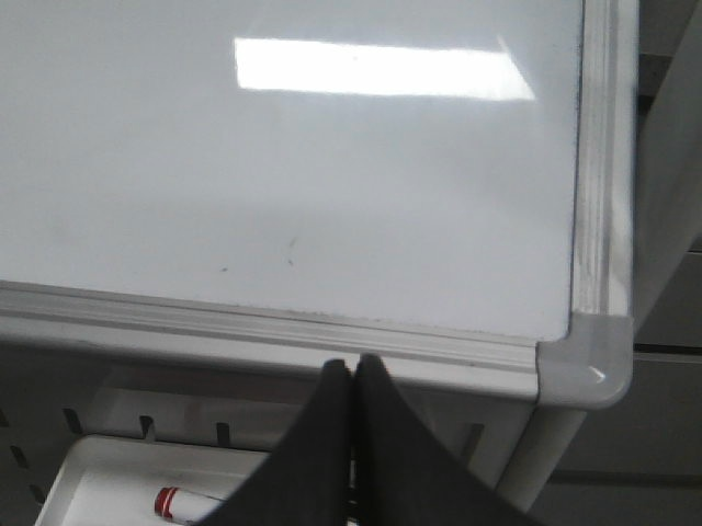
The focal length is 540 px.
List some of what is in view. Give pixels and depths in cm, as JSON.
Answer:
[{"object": "white tray", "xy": [122, 482], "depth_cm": 29.4}, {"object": "red-banded marker", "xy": [192, 503], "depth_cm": 28.6}]

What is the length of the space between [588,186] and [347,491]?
0.158 m

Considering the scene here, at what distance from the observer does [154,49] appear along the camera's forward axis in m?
0.197

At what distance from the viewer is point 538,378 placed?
0.583 ft

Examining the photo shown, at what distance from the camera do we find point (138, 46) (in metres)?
0.197

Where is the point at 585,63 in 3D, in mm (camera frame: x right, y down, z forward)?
(85, -70, 200)

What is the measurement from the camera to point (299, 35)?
0.656 feet

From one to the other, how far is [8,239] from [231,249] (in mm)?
75

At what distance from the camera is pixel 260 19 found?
0.200 m

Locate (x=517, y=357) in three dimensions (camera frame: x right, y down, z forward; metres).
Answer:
(0.054, 0.035, 0.180)

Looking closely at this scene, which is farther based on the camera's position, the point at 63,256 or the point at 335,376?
the point at 63,256

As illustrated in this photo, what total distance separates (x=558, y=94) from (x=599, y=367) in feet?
0.324

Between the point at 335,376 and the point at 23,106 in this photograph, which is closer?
the point at 335,376

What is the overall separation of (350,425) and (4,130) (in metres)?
0.174

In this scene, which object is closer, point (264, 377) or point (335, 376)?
point (335, 376)

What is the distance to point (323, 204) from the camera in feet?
0.620

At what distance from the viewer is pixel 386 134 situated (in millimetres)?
195

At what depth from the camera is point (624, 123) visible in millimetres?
194
